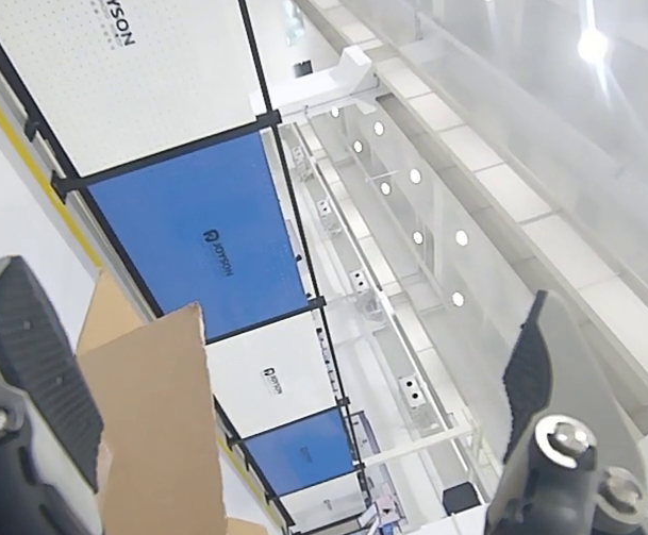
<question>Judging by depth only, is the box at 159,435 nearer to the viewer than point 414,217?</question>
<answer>Yes</answer>
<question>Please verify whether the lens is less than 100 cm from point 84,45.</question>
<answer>No</answer>
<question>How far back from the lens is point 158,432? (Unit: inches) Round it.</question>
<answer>13 in</answer>
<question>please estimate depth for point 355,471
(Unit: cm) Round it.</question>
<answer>582 cm</answer>
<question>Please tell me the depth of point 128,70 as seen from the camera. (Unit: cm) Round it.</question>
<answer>224 cm</answer>
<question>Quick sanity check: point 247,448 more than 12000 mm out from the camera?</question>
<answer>No</answer>
